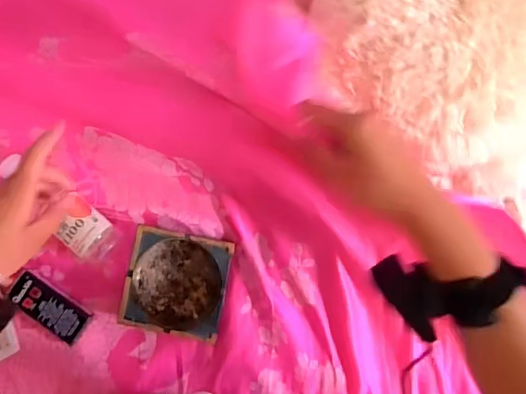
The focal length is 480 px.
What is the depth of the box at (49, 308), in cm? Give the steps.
Edge pixels: (12, 283), (82, 332)
True size ≈ 12.1 cm
Apparent size = √((82 − 12)² + (332 − 283)²) = 85 px
Depth = focal length × true size ÷ apparent size = 480 × 12.1 ÷ 85 = 68.3 cm
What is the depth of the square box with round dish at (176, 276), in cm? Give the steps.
Edge pixels: (188, 235), (168, 333)
True size ≈ 13.9 cm
Apparent size = √((188 − 168)² + (333 − 235)²) = 100 px
Depth = focal length × true size ÷ apparent size = 480 × 13.9 ÷ 100 = 66.7 cm
